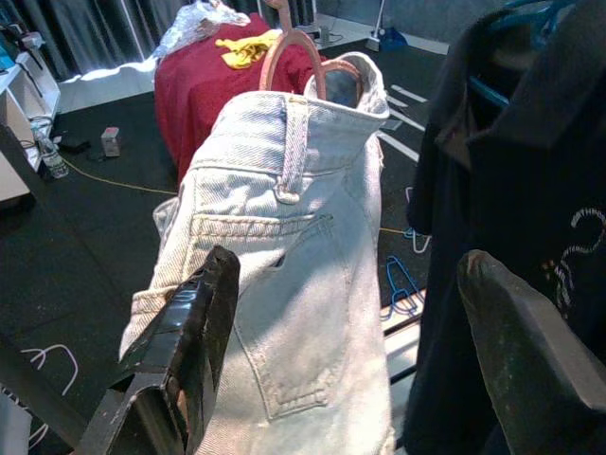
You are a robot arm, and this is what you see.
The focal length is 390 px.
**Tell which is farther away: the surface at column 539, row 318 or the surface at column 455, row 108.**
surface at column 455, row 108

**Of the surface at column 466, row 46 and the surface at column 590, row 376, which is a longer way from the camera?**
surface at column 466, row 46

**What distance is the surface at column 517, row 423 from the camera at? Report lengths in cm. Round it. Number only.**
7

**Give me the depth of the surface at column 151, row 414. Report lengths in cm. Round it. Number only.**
6

